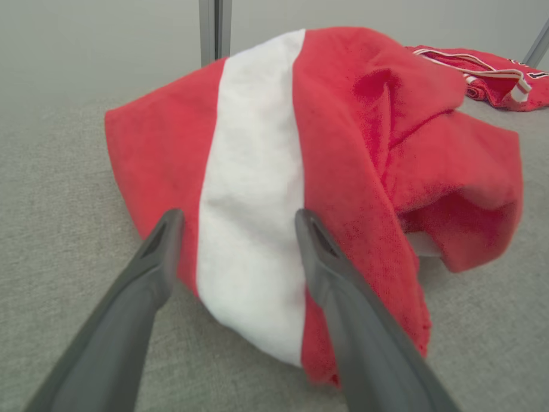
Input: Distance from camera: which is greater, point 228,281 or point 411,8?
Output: Point 411,8.
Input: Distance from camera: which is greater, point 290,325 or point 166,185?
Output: Point 166,185.
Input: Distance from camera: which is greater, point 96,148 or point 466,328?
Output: Point 96,148.
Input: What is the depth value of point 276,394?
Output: 4.5 inches.
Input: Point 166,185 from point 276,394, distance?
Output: 3.8 inches.
